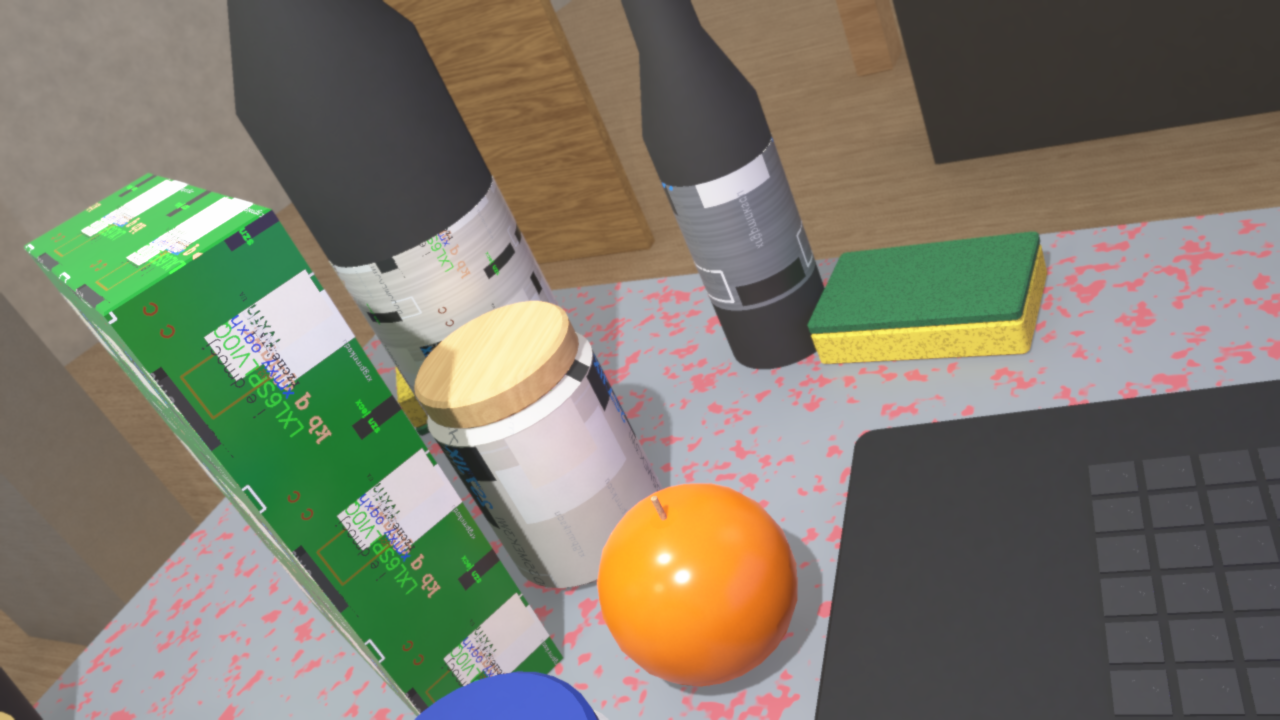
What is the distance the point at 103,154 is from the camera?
3.394 m

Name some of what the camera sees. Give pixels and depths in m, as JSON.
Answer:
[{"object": "sponge", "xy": [932, 301], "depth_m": 0.502}, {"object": "box", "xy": [295, 429], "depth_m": 0.348}]

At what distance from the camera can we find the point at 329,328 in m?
0.348

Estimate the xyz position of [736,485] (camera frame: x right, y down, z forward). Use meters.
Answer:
(0.046, 0.060, 0.490)

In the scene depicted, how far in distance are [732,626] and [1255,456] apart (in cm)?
20.0

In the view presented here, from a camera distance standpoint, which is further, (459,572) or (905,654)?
(459,572)

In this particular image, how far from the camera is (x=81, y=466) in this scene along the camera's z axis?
1.665 m

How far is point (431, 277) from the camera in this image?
1.538ft

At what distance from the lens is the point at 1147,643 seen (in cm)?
33.1

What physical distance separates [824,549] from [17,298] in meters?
3.482

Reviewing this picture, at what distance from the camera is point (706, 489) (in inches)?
15.42

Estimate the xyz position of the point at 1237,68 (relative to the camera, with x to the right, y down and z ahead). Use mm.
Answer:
(1062, -518, 1834)

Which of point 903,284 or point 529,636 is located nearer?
point 529,636

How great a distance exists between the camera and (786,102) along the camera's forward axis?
279.3 centimetres

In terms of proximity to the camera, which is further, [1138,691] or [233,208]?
[233,208]

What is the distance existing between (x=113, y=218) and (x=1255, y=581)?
429 millimetres

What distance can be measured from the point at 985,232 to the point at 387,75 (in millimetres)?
1655

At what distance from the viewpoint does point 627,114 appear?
3.219 metres
